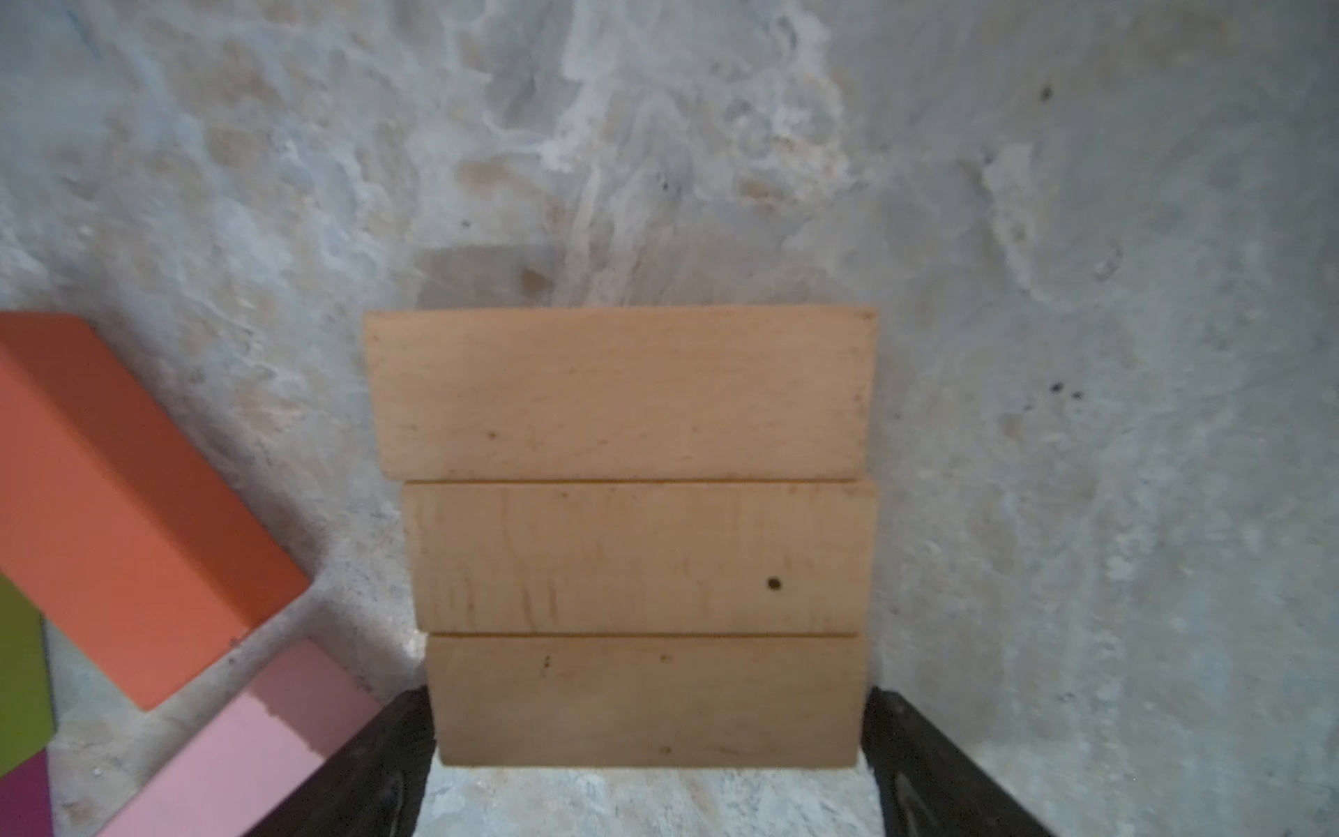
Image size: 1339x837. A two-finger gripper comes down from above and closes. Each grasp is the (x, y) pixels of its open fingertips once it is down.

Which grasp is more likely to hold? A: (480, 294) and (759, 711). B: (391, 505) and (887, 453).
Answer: B

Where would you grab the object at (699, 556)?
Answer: [[398, 534], [887, 534]]

